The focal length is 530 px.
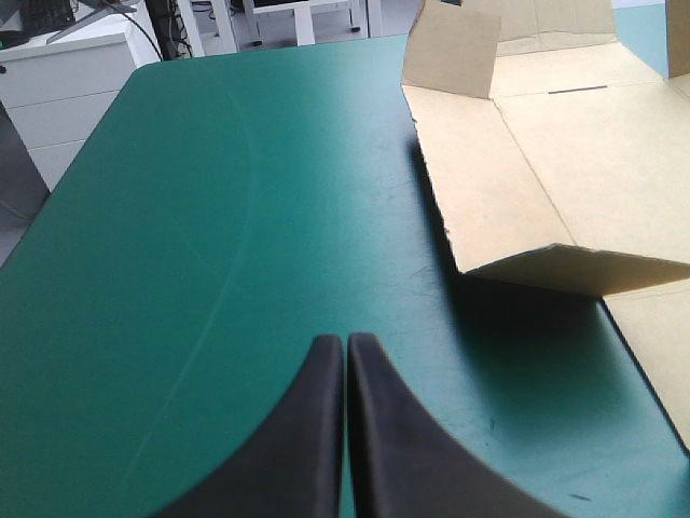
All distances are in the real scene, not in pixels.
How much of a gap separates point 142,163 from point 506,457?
16.96 inches

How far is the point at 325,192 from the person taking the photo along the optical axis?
1.542 feet

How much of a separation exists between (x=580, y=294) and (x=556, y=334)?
0.04m

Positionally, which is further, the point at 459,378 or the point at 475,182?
the point at 475,182

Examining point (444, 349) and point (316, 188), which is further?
point (316, 188)

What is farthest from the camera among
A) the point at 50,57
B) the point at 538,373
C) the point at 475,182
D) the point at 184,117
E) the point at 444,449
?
the point at 50,57

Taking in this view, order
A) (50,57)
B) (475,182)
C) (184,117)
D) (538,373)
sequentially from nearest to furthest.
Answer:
(538,373)
(475,182)
(184,117)
(50,57)

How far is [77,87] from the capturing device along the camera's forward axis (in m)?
1.71

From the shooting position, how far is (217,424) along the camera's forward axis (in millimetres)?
308

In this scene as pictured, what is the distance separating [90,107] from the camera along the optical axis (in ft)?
5.75

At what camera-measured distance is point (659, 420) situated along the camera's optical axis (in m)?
0.28

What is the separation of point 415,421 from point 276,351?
27.1cm

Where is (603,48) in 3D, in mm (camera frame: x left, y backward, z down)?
(-301, -617, -212)

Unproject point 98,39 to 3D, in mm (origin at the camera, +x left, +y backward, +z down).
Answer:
(723, -1611, -578)

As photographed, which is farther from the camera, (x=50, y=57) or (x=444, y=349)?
(x=50, y=57)

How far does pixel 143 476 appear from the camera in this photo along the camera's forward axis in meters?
0.29

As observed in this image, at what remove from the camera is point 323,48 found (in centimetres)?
71.8

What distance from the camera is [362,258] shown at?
1.311 ft

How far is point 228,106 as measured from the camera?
2.034 feet

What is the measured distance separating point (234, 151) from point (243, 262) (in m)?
0.17

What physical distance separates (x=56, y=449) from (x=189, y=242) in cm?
17.9

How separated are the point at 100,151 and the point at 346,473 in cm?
44.7

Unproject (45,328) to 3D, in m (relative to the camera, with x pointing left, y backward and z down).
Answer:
(0.208, -0.381, 0.068)
